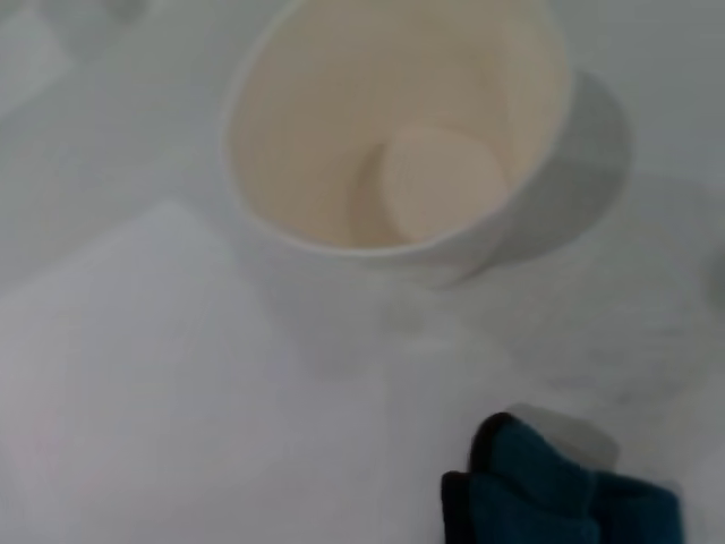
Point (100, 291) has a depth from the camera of 10.2 in.
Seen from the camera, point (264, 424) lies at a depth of 9.2 in.
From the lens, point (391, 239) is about 9.4 in away.
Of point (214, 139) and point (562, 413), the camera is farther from point (214, 139).
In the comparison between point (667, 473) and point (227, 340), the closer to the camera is point (667, 473).
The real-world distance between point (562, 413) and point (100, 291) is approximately 6.7 in.
